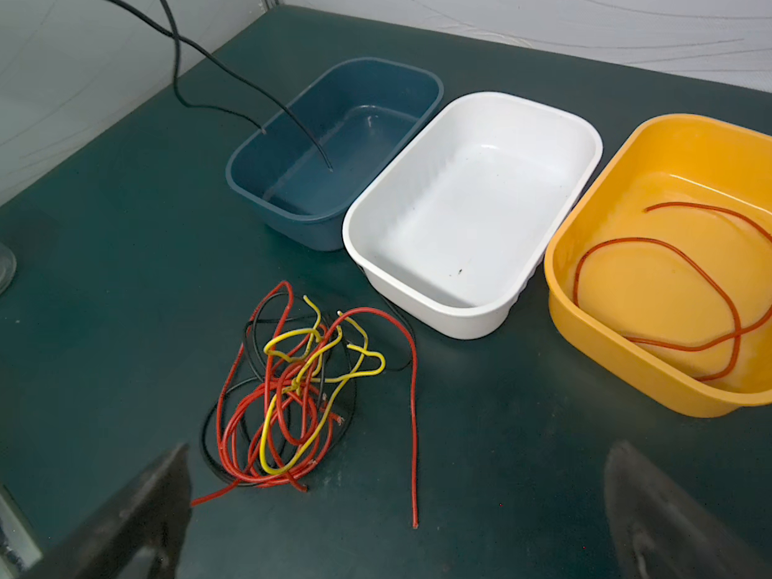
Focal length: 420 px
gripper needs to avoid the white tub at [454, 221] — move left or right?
Left.
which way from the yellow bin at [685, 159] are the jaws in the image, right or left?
Left.
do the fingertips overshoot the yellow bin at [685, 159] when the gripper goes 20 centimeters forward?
No.
